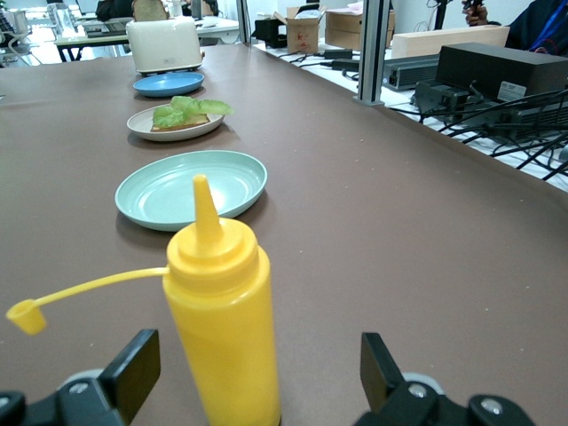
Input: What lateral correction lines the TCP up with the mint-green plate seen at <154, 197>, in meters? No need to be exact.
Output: left: 0.17
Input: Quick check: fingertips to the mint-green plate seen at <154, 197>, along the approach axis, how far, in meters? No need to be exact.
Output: 0.31
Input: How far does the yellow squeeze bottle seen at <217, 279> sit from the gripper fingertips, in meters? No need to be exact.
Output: 0.05
